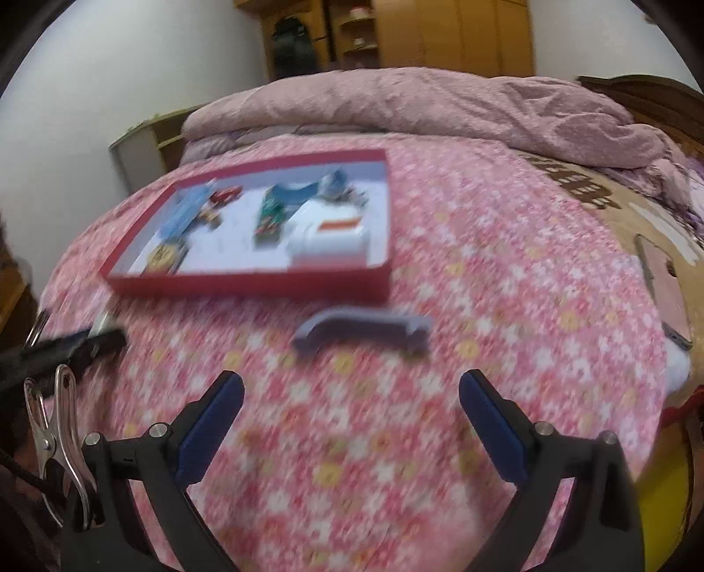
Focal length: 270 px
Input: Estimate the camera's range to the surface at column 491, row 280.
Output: 6.1 inches.
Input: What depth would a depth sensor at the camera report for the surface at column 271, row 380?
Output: 5.6 inches.
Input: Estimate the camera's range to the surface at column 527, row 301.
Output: 5.5 inches.
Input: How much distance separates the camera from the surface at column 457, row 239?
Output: 7.6 inches.
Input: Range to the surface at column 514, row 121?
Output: 18.0 inches.
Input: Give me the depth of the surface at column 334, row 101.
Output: 23.7 inches.
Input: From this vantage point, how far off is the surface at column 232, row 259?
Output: 8.2 inches.
